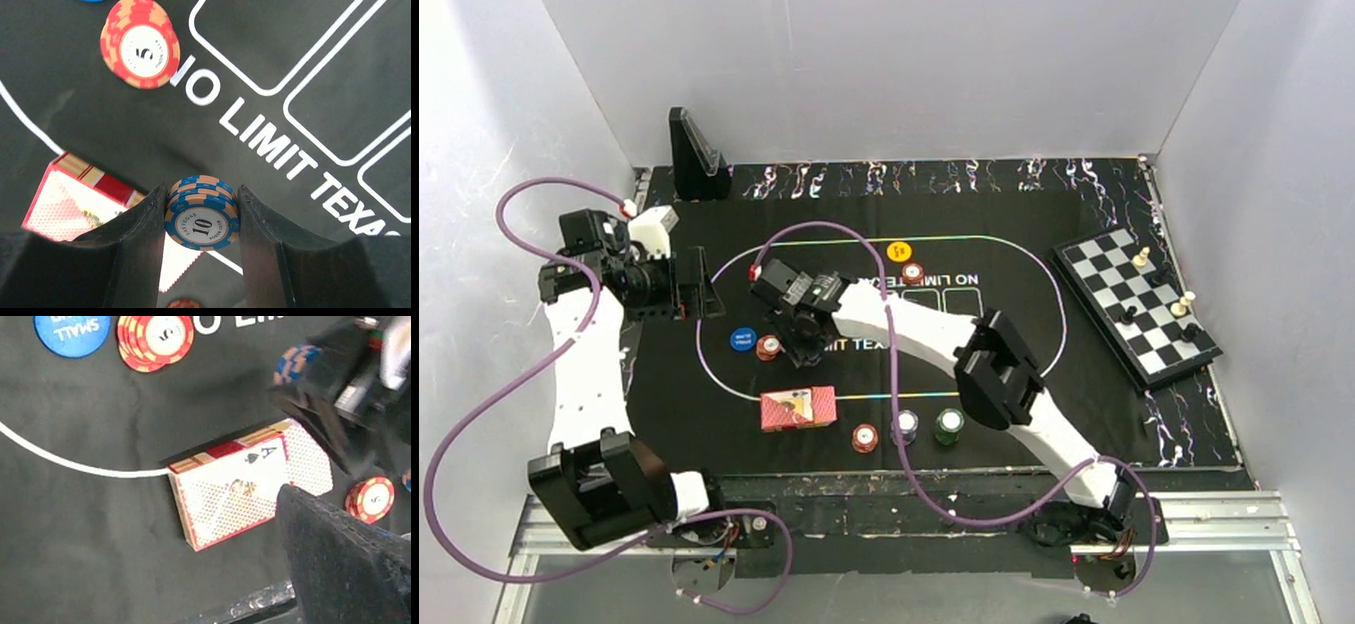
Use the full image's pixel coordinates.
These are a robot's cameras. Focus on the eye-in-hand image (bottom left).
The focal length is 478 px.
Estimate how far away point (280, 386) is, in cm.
29.4
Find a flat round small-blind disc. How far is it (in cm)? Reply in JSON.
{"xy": [71, 317], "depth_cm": 30.6}
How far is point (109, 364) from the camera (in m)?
0.326
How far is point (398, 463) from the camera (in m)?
0.238
